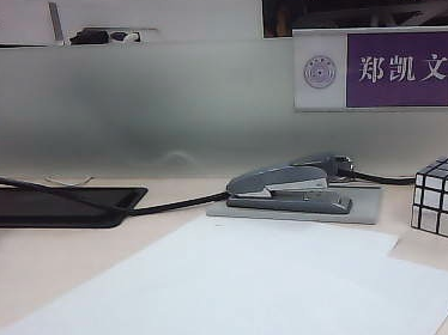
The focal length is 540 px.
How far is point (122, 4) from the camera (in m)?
0.748
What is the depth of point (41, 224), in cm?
58.1
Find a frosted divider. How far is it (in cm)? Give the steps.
Location: (204, 108)
Endpoints: (189, 43), (191, 175)
Span in pixels = sqrt((191 - 189)^2 + (175 - 43)^2) = 132 px
True span: about 15.8 cm
Distance from the camera = focal length * true span / span in pixels = 540 * 15.8 / 132 = 64.6 cm
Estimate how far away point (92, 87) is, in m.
0.661
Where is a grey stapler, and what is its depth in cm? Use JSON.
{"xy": [294, 186], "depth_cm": 56.7}
